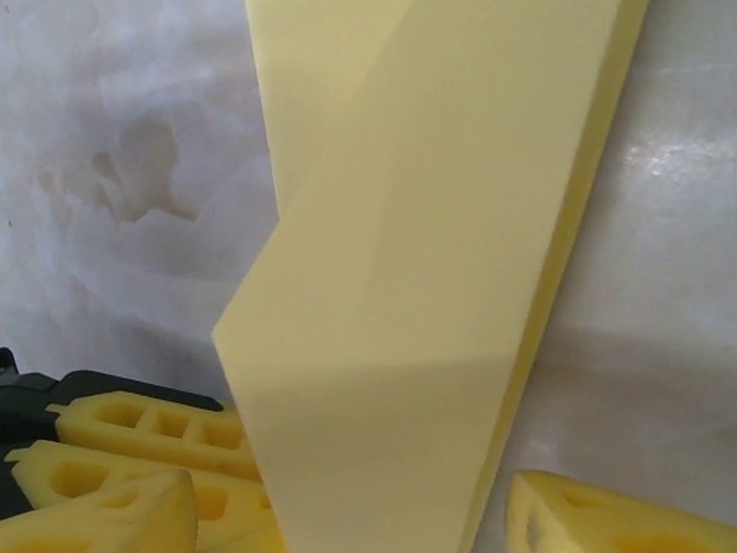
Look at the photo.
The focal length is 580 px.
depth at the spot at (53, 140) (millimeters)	178
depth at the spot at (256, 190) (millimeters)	130
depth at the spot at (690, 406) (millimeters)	88
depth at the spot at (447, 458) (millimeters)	102
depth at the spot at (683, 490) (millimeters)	91
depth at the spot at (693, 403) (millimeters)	87
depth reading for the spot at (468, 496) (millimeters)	103
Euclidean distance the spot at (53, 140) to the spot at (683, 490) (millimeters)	188
